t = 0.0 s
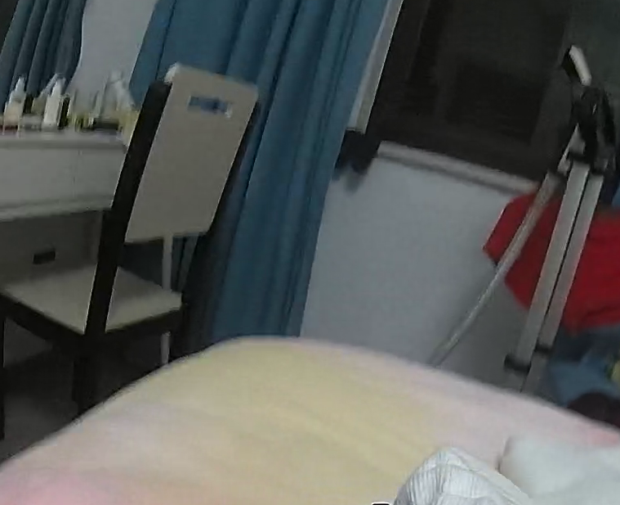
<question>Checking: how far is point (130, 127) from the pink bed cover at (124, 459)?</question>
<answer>It comes to 1.38 metres.</answer>
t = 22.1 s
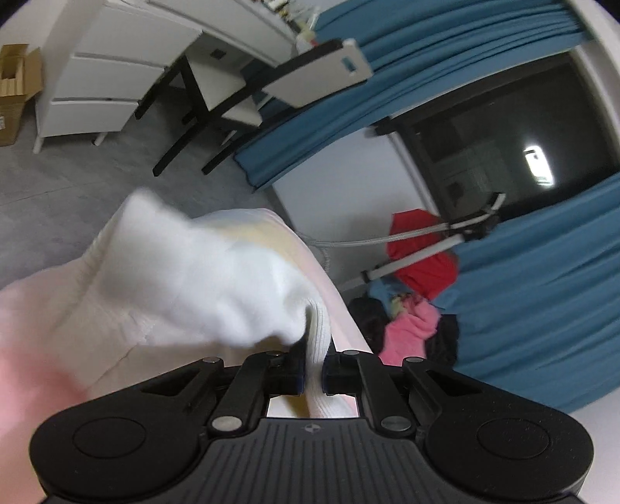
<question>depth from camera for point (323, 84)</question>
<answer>1.05 metres.</answer>
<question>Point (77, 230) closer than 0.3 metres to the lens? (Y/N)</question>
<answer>N</answer>
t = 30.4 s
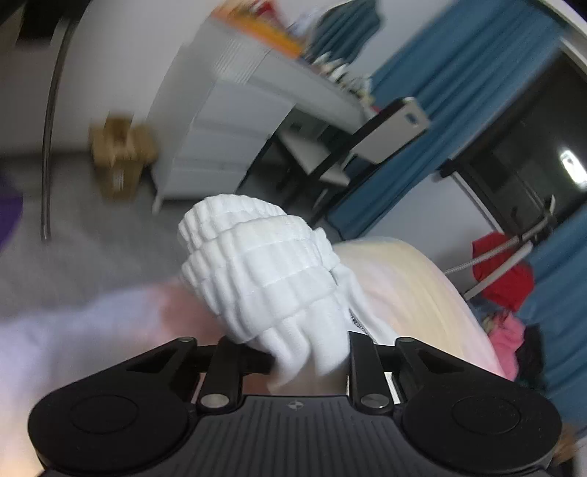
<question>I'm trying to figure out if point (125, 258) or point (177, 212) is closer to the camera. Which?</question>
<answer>That would be point (125, 258).</answer>
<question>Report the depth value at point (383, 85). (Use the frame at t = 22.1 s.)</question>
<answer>I'd estimate 1.42 metres.</answer>
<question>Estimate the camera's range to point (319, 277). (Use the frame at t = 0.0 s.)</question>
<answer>The camera is 2.04 metres from point (319, 277).</answer>
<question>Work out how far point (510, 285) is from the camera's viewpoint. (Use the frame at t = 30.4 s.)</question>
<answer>Around 1.07 metres.</answer>
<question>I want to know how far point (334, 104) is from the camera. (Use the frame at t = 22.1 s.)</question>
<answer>Around 1.52 metres.</answer>
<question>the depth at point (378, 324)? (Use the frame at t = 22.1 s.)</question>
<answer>Depth: 1.31 metres.</answer>
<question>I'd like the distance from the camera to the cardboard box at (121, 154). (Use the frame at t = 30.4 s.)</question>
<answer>Close to 0.82 metres.</answer>
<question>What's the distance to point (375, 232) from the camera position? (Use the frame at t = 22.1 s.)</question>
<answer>It's roughly 1.73 metres from the lens.</answer>
